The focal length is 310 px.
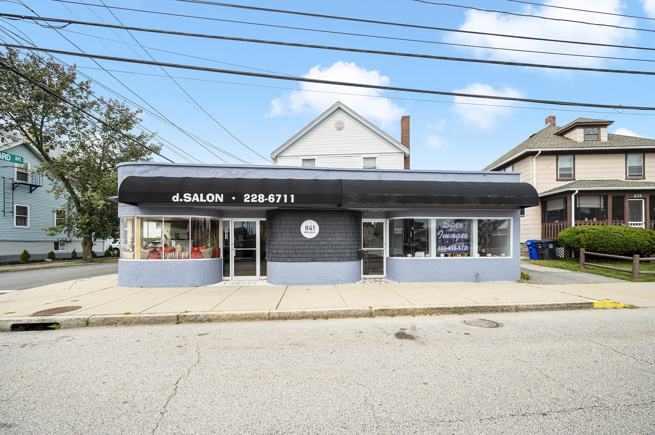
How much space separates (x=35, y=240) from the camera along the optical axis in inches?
945

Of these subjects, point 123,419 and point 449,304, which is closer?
point 123,419

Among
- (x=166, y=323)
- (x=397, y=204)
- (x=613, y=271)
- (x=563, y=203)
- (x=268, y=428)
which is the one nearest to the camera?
(x=268, y=428)

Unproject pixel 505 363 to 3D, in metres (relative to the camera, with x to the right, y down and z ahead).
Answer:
(2.41, 1.98, 4.14)

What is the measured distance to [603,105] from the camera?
925 cm

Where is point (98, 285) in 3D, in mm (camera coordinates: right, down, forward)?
(-7808, 2322, 10438)

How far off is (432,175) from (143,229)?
9.70 meters

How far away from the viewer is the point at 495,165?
25.3 m

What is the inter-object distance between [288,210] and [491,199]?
658 cm

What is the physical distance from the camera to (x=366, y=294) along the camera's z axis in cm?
843

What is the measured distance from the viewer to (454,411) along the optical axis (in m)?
3.00

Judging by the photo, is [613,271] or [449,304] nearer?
[449,304]

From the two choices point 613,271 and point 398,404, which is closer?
point 398,404

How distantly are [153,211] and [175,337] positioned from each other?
18.7 ft

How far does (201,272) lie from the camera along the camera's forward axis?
391 inches

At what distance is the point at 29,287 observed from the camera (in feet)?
35.0

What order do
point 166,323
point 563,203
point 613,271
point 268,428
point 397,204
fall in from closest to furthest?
point 268,428 < point 166,323 < point 397,204 < point 613,271 < point 563,203

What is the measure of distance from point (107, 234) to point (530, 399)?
26.7m

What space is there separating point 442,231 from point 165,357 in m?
9.09

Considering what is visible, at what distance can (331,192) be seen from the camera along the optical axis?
9.32 meters

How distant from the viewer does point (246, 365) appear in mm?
4156

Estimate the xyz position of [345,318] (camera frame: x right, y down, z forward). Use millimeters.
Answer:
(394, 2209, 6668)

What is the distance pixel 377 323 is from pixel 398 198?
445cm
